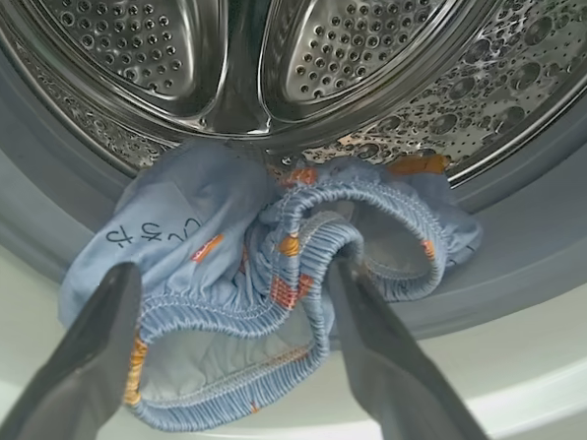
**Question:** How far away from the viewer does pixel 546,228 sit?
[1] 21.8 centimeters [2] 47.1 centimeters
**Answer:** 1

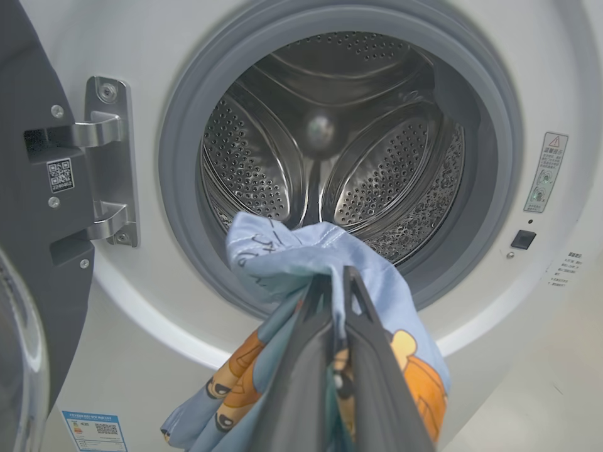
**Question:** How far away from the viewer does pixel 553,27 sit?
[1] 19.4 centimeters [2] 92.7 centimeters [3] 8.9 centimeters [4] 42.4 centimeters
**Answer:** 1

